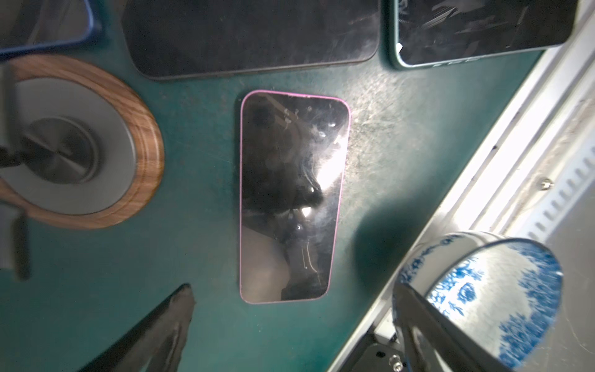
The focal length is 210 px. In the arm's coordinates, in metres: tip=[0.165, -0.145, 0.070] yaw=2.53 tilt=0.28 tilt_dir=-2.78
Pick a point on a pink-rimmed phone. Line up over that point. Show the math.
Pink-rimmed phone: pixel (289, 200)
Spot straight below the gripper: (278, 234)
Error right in the picture ~ 0.008 m
Error up in the picture ~ 0.024 m
Picture right, in the arm's axes = (cos(yaw), sin(yaw)) = (cos(2.53), sin(2.53)) = (-0.819, 0.574)
Picture up, in the arm's axes = (-sin(yaw), cos(yaw)) = (-0.574, -0.819)
Move = error right * picture right + error up * picture up = 0.008 * (-0.819, 0.574) + 0.024 * (-0.574, -0.819) = (-0.020, -0.015) m
Goal = tip + move = (0.165, -0.145) + (-0.020, -0.015) = (0.145, -0.160) m
Length of the move = sqrt((-0.020)**2 + (-0.015)**2) = 0.025 m
Lined up to begin with (within 0.02 m)? 0.025 >= 0.02, so no
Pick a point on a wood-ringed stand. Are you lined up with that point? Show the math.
Wood-ringed stand: pixel (74, 144)
Spot straight below the gripper: (278, 234)
Error right in the picture ~ -0.110 m
Error up in the picture ~ 0.063 m
Picture right, in the arm's axes = (cos(yaw), sin(yaw)) = (cos(2.53), sin(2.53)) = (-0.819, 0.574)
Picture up, in the arm's axes = (-sin(yaw), cos(yaw)) = (-0.574, -0.819)
Move = error right * picture right + error up * picture up = -0.110 * (-0.819, 0.574) + 0.063 * (-0.574, -0.819) = (0.054, -0.115) m
Goal = tip + move = (0.165, -0.145) + (0.054, -0.115) = (0.219, -0.260) m
Length of the move = sqrt(0.054**2 + (-0.115)**2) = 0.127 m
Lined up (within 0.02 m)? 0.127 >= 0.02, so no
